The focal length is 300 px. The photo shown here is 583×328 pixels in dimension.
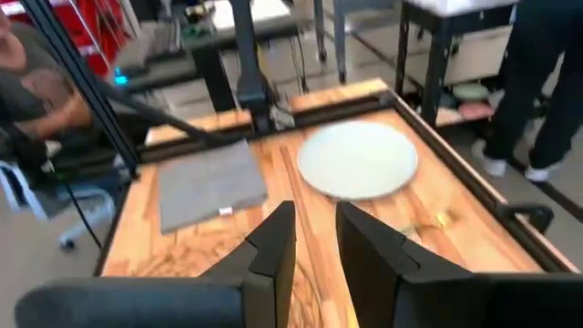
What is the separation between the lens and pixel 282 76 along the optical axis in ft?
9.611

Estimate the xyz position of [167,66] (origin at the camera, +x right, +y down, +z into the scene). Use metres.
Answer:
(-0.459, -0.371, 1.105)

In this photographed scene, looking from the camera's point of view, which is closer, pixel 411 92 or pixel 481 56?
pixel 411 92

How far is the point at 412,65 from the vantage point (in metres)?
2.456

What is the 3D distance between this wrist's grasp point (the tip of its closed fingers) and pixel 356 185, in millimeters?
525

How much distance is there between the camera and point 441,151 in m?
0.658

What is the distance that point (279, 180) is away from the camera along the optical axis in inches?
26.49

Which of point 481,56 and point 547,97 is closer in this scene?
point 547,97

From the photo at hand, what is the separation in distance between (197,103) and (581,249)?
8.938ft

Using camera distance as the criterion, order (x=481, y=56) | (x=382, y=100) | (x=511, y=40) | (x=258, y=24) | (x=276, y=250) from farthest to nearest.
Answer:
(x=481, y=56) → (x=511, y=40) → (x=258, y=24) → (x=382, y=100) → (x=276, y=250)

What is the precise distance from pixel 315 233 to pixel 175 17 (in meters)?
1.361

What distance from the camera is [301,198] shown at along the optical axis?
24.58 inches

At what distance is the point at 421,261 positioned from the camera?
64 mm

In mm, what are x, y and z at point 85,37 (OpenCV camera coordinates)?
(-1686, -1049, 2417)

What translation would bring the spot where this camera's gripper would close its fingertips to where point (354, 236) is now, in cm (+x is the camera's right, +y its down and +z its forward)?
(0.8, 0.2, -2.5)

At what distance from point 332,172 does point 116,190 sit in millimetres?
555

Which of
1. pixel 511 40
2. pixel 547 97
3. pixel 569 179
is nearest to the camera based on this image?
pixel 511 40

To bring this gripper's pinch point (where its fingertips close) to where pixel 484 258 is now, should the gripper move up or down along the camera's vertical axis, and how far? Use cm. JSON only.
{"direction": "down", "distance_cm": 13.1}

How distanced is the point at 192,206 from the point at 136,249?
134 millimetres

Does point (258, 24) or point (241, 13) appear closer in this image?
point (241, 13)

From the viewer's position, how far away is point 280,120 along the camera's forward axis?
811mm

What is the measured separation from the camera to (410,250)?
2.71 inches

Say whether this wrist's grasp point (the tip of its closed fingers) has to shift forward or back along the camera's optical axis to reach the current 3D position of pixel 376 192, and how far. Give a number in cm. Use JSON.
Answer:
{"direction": "forward", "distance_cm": 48.3}

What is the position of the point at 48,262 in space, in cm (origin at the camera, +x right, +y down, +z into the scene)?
(-133.3, 54.2, 162.2)

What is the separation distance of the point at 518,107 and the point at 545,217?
3.947 ft

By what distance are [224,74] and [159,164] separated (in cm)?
47.9

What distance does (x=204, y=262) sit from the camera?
0.522 m
